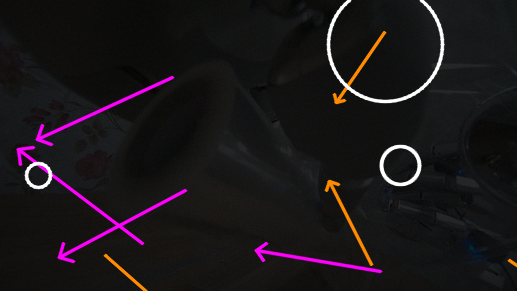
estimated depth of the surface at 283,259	0.438 meters
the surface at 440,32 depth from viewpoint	0.727 meters
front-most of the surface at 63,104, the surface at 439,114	the surface at 63,104
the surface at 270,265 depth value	0.401 meters
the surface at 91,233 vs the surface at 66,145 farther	the surface at 66,145
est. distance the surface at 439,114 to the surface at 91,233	1.060 meters
